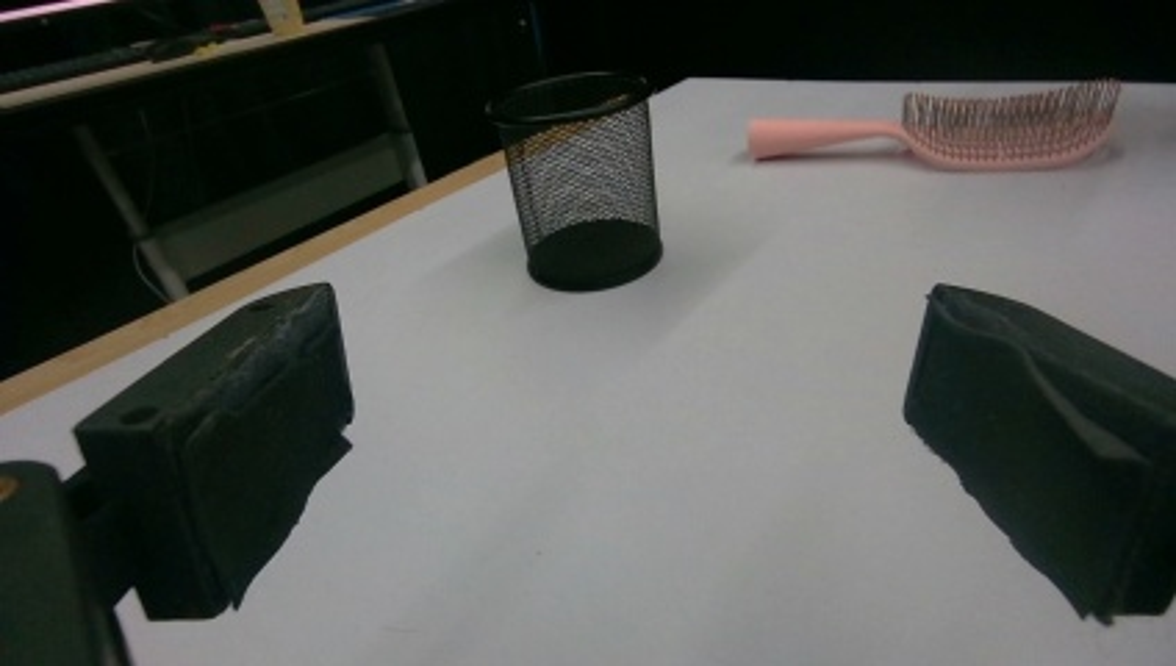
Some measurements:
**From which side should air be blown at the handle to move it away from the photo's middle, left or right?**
left

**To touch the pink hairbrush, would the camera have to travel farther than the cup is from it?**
yes

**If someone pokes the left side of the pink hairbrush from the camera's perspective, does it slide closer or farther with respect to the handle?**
farther

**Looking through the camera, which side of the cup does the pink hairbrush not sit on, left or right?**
left

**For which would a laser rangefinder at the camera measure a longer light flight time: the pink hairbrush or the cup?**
the pink hairbrush

